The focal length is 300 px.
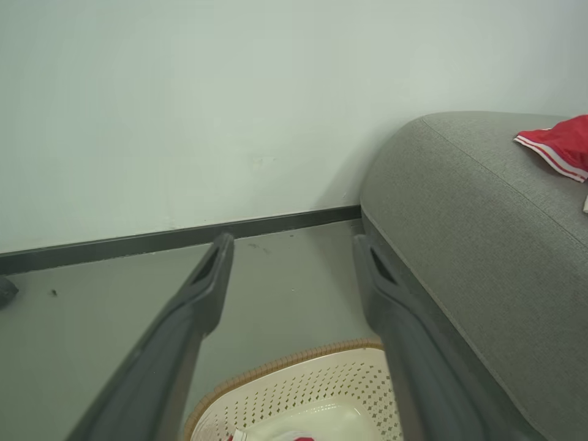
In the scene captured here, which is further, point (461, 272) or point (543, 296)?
point (461, 272)

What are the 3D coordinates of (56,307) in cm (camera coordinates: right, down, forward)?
(-40.9, 15.0, 48.9)

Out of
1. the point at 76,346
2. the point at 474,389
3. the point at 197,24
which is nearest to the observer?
the point at 474,389

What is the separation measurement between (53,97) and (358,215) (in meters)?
0.672

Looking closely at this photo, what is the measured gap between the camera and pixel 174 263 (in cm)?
60.5

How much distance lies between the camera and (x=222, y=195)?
59.3 cm

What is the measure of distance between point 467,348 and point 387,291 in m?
0.487

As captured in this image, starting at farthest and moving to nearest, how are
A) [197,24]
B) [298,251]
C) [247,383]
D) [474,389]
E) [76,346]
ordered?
1. [298,251]
2. [76,346]
3. [197,24]
4. [247,383]
5. [474,389]

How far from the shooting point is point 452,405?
0.191 ft

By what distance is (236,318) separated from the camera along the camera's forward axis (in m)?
0.546

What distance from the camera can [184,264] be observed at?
0.606 meters

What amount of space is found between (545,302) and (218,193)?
0.545m

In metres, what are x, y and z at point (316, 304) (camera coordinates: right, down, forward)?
(0.049, 0.175, 0.608)

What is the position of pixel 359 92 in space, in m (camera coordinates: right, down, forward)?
(0.122, -0.236, 0.553)

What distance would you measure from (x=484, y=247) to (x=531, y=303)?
0.311 ft

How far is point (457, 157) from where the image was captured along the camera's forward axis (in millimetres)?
481

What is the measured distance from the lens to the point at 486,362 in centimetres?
43.6

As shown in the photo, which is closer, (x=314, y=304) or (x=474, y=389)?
(x=474, y=389)

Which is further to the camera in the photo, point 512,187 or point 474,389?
point 512,187

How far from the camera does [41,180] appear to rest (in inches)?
17.15

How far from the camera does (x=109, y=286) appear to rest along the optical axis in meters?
0.539

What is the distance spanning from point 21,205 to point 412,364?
595 mm

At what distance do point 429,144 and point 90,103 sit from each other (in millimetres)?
527
